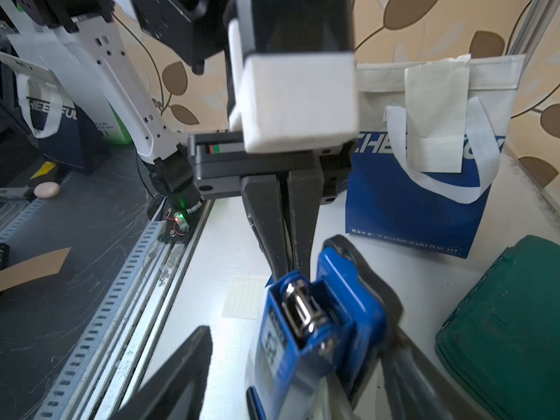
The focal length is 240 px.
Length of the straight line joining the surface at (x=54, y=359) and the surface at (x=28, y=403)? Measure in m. 0.050 m
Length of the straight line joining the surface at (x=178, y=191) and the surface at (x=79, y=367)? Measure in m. 0.305 m
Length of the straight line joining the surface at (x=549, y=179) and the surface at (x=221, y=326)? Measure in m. 0.693 m
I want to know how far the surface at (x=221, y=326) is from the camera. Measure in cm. 38.6 cm from the camera.
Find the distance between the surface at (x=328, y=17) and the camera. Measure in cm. 6.5 cm or so.
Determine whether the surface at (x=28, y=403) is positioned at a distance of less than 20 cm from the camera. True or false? false
